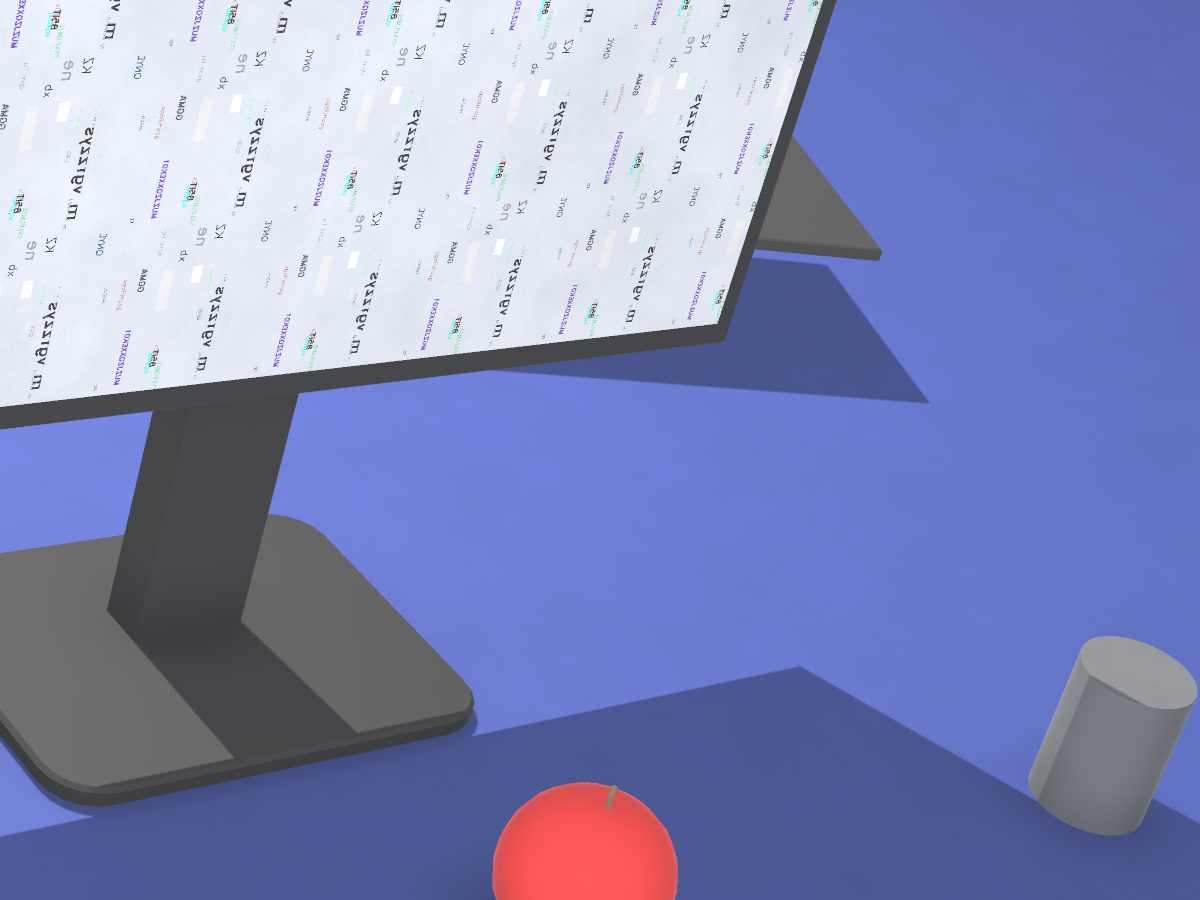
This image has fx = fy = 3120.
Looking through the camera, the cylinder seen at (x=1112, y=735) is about 1.44m away.
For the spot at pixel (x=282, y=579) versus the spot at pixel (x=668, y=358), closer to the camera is the spot at pixel (x=282, y=579).
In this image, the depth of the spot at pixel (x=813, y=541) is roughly 1.63m.
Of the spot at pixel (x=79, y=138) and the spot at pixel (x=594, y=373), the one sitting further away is the spot at pixel (x=594, y=373).
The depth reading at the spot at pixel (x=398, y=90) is 1.27m.
